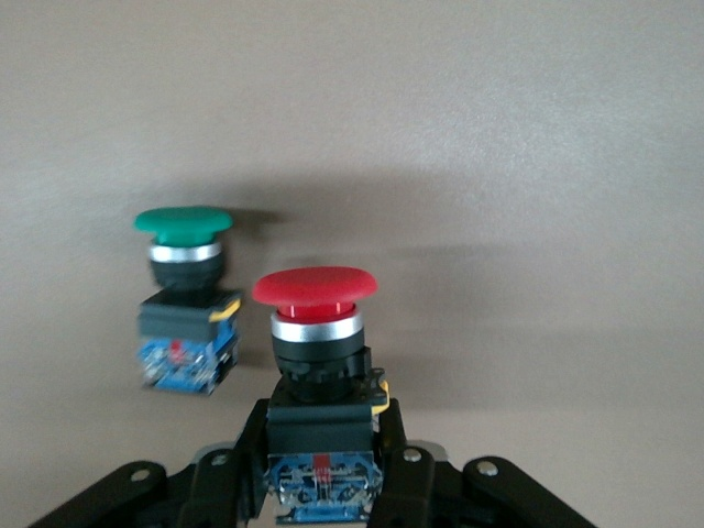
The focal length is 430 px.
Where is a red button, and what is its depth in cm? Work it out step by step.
Location: (309, 296)
Edges: (254, 299), (375, 291)
Size in pixels = sqrt((375 - 254)^2 + (299 - 291)^2) = 121 px
Real size: about 4.0 cm
Distance = focal length * real size / size in pixels = 430 * 4.0 / 121 = 14.2 cm
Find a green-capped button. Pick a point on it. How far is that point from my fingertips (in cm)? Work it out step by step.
Where the fingertips would meet: pixel (326, 420), depth: about 16.4 cm
Green-capped button: pixel (179, 226), depth: about 17.7 cm
Ahead = object depth - fingertip depth = 17.7 - 16.4 = 1.3 cm
Right of the fingertips: about -6.2 cm
Down from the fingertips: about -7.6 cm
Total distance = sqrt(ahead^2 + right^2 + down^2) = sqrt(1.3^2 + (-6.2)^2 + (-7.6)^2) = 9.9 cm
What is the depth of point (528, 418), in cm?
20.4
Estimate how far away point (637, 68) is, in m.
0.17
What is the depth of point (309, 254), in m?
0.20
